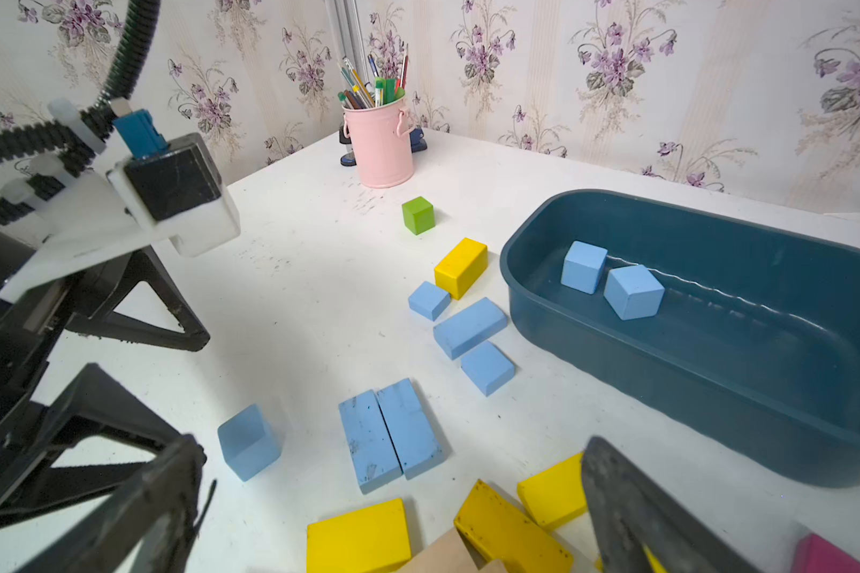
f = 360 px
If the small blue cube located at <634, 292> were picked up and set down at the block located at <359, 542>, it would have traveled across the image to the left.
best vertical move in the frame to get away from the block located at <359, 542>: up
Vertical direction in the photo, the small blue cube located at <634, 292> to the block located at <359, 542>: down.
